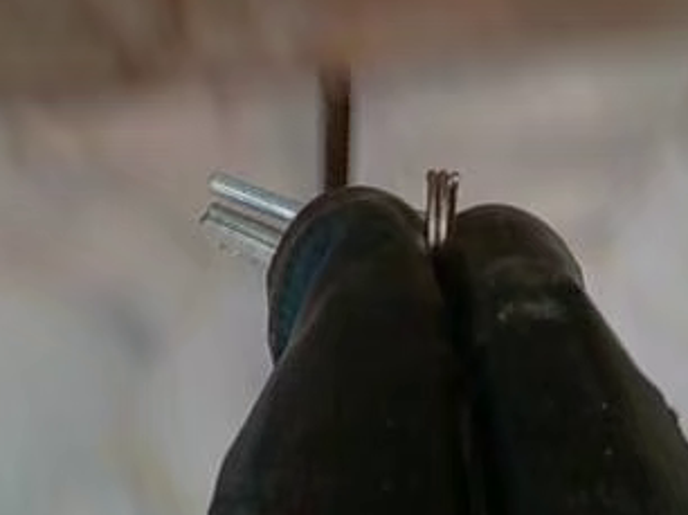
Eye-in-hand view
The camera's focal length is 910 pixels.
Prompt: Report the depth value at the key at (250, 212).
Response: 117 mm

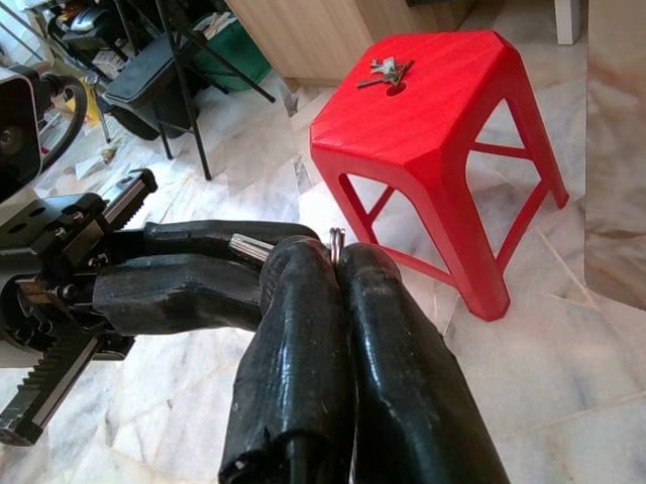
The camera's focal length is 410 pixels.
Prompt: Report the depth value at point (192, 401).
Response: 1061 mm

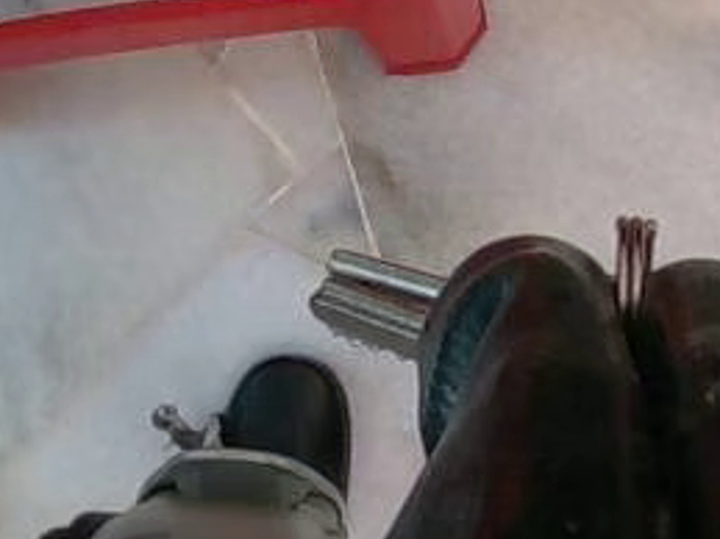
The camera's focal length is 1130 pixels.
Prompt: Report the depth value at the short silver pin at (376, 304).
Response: 112 mm

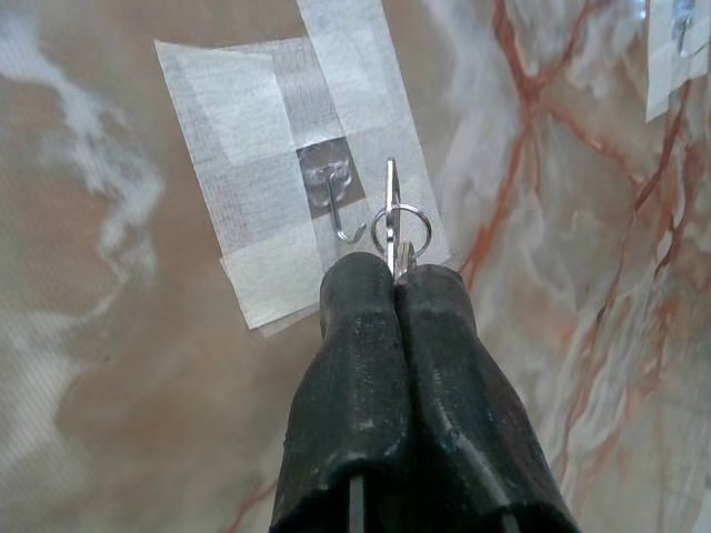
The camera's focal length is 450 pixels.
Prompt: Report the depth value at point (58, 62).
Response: 112 mm

